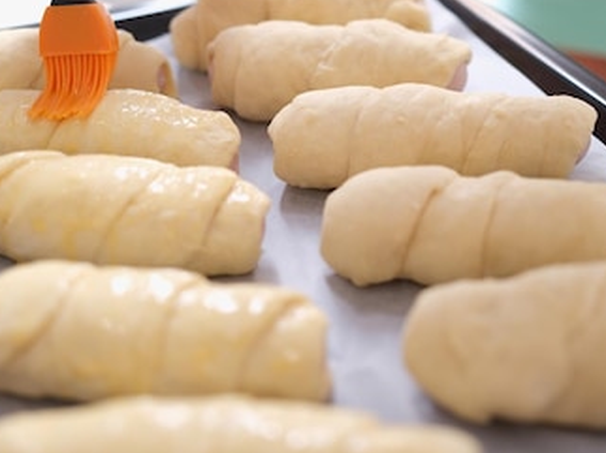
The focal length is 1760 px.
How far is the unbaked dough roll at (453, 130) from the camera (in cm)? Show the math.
Opposite edges: (268, 136), (596, 122)
Actual span ≈ 12.4 cm
Apparent span = √((596 − 268)² + (136 − 122)²) = 328 px
Depth = focal length × actual span / apparent span = 1760 × 12.4 / 328 = 66.5 cm
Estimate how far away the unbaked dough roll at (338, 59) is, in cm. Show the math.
Opposite edges: (208, 81), (465, 42)
Actual span ≈ 10.8 cm
Apparent span = √((465 − 208)² + (81 − 42)²) = 260 px
Depth = focal length × actual span / apparent span = 1760 × 10.8 / 260 = 73.1 cm
